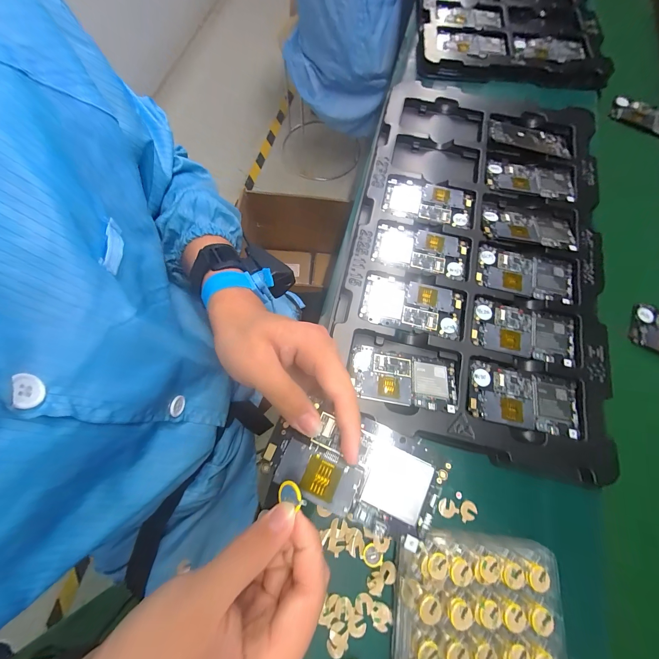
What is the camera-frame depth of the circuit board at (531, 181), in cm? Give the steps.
Opposite edges: (485, 175), (575, 187)
Physical size parallel to the image plane ~ 13.6 cm
Apparent size = sqrt((575 - 485)**2 + (187 - 175)**2) = 91 px
Focal length ~ 290 px
Distance from the camera = focal length * physical size / apparent size = 290 * 13.6 / 91 = 43.3 cm
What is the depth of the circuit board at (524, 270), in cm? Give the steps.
Opposite edges: (477, 263), (575, 285)
Physical size parallel to the image plane ~ 13.6 cm
Apparent size = sqrt((575 - 477)**2 + (285 - 263)**2) = 100 px
Distance from the camera = focal length * physical size / apparent size = 290 * 13.6 / 100 = 39.4 cm
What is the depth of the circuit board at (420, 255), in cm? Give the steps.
Opposite edges: (373, 241), (468, 261)
Physical size parallel to the image plane ~ 13.3 cm
Apparent size = sqrt((468 - 373)**2 + (261 - 241)**2) = 97 px
Distance from the camera = focal length * physical size / apparent size = 290 * 13.3 / 97 = 39.8 cm
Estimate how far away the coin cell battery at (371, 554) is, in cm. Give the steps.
Opposite edges: (371, 543), (371, 568)
Physical size parallel to the image plane ~ 2.6 cm
Apparent size = 568 - 543 = 25 px
Distance from the camera = focal length * physical size / apparent size = 290 * 2.6 / 25 = 30.2 cm
